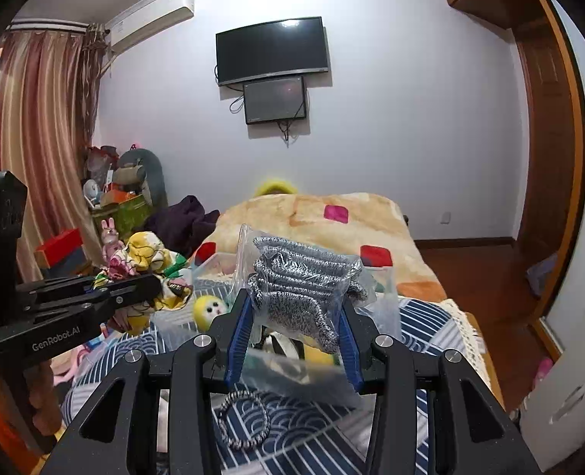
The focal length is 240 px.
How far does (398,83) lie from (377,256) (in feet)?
4.327

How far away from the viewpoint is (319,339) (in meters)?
0.111

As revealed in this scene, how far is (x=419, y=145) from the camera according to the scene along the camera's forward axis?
135.5 cm

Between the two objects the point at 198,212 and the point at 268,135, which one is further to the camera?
the point at 268,135

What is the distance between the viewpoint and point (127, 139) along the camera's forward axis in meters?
1.534

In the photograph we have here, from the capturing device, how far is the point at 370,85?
1.242 metres

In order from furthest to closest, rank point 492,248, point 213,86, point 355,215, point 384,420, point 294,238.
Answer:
point 492,248 > point 213,86 > point 355,215 > point 294,238 > point 384,420

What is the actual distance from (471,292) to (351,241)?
1.089 meters

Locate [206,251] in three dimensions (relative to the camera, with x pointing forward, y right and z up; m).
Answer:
(0.723, -0.276, -0.043)

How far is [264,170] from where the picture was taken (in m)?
1.561

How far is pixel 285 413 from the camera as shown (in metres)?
0.180

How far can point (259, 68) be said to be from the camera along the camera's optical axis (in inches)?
47.71

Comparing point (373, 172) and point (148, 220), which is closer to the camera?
point (148, 220)

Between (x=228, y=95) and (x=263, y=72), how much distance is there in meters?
0.295

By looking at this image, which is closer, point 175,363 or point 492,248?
point 175,363

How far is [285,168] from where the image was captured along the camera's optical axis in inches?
60.75

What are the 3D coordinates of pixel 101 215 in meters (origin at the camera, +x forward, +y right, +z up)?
(1.280, -1.356, 0.164)

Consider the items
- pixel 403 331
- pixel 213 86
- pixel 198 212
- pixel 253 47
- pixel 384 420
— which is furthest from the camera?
pixel 213 86

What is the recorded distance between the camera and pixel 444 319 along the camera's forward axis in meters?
0.256

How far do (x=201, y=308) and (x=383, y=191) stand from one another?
1509 millimetres

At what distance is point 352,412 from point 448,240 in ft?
6.081

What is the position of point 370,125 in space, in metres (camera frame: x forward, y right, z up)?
(1.351, 0.504, 0.726)

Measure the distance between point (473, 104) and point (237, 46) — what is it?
1.700 metres
